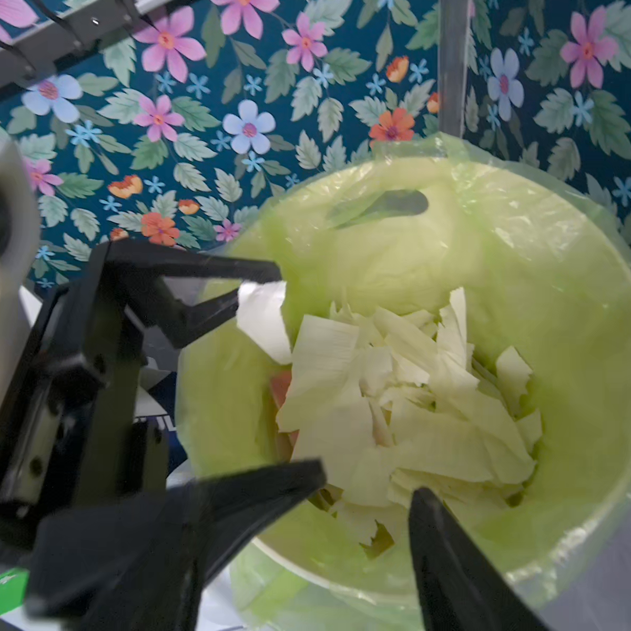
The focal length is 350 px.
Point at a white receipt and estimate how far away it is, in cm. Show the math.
Pixel: (260, 298)
Endpoints: (237, 325), (282, 321)
Apparent size = √((282 - 237)² + (325 - 321)²) = 45 px
Real size ≈ 2.4 cm
Distance = focal length × real size / apparent size = 350 × 2.4 / 45 = 18.7 cm
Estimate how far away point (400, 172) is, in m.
0.255
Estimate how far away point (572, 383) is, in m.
0.245
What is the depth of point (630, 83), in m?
0.322
